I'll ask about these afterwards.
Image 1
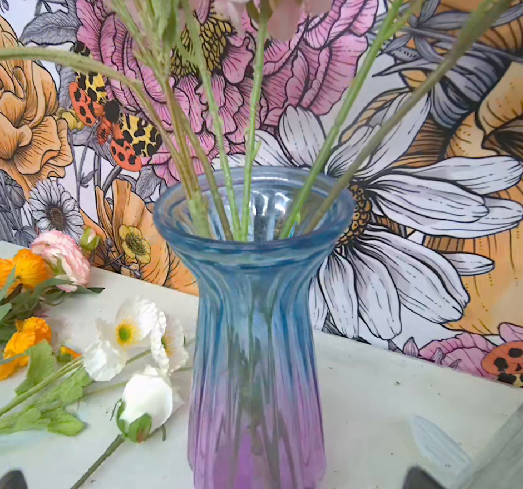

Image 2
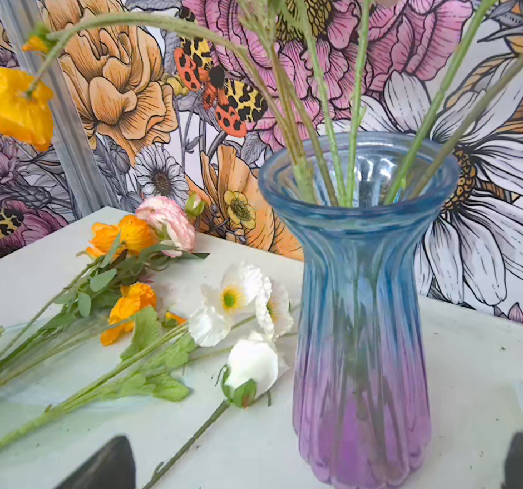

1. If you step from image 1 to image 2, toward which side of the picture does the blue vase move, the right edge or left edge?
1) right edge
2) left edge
1
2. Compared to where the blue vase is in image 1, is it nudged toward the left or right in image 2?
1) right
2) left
1
